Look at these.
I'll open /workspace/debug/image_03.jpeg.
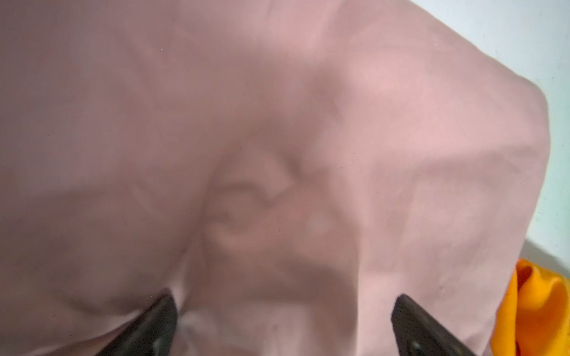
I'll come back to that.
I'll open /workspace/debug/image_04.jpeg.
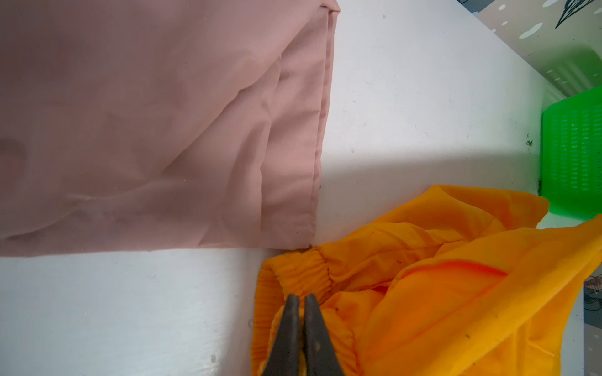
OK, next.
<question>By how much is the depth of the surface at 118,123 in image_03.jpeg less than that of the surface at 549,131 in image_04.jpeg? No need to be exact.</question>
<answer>314 millimeters</answer>
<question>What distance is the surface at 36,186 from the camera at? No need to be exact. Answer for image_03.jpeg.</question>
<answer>79 millimeters</answer>
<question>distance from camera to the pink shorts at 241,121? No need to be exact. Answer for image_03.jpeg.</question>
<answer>101 millimeters</answer>
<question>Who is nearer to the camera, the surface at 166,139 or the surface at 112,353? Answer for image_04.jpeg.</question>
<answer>the surface at 166,139</answer>
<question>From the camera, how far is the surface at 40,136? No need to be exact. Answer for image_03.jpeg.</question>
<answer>77 millimeters</answer>
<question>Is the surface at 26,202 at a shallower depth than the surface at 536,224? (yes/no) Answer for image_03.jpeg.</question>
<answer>yes</answer>
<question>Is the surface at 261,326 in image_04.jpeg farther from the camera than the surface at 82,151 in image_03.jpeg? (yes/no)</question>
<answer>yes</answer>
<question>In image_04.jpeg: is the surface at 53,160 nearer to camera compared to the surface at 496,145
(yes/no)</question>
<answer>yes</answer>
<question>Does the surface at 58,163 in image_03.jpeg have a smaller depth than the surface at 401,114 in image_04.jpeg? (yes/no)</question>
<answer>yes</answer>
